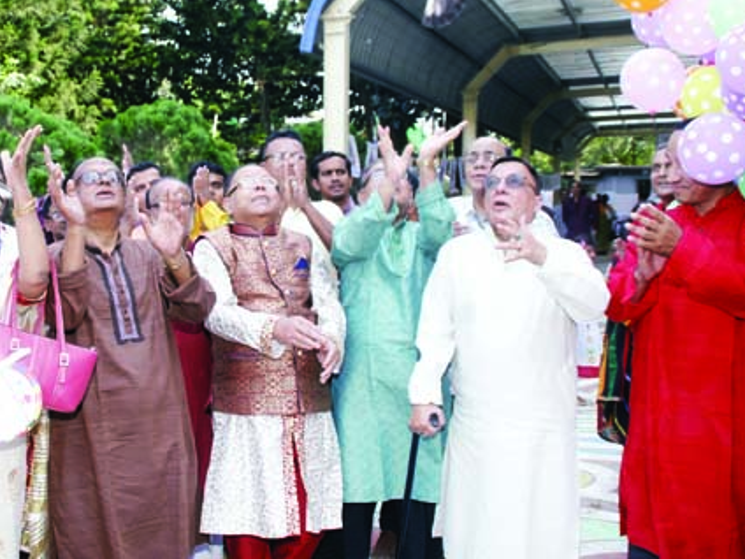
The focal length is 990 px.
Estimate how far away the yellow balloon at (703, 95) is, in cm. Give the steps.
Opposite edges: (700, 65), (700, 116)
Real size ≈ 19.6 cm
Size in the image = 116 - 65 = 51 px
Depth = focal length * real size / size in the image = 990 * 19.6 / 51 = 380.5 cm
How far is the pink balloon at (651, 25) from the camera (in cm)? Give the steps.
Opposite edges: (659, 8), (659, 47)
Real size ≈ 17.1 cm
Size in the image = 47 - 8 = 39 px
Depth = focal length * real size / size in the image = 990 * 17.1 / 39 = 434.1 cm
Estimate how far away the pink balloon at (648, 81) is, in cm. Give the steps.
Opposite edges: (618, 79), (685, 79)
Real size ≈ 27.9 cm
Size in the image = 685 - 618 = 67 px
Depth = focal length * real size / size in the image = 990 * 27.9 / 67 = 412.3 cm
